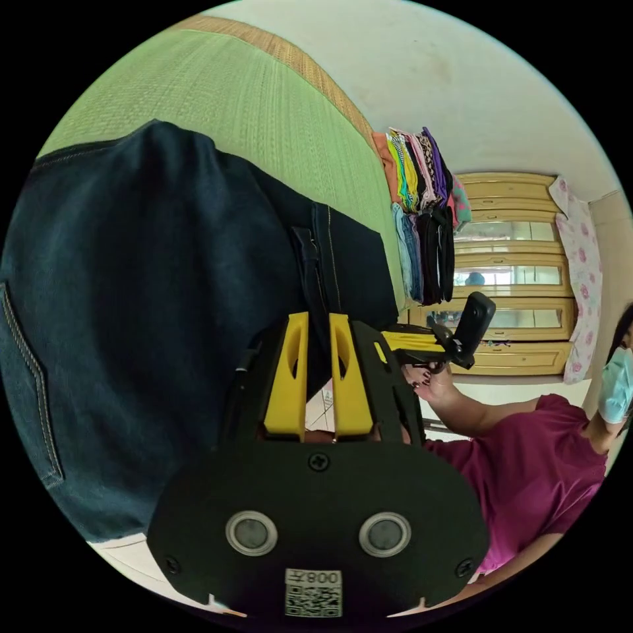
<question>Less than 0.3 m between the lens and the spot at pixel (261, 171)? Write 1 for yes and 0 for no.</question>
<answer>1</answer>
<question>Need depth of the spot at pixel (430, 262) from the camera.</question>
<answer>0.822 m.</answer>
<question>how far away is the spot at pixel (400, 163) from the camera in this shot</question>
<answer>0.767 m.</answer>
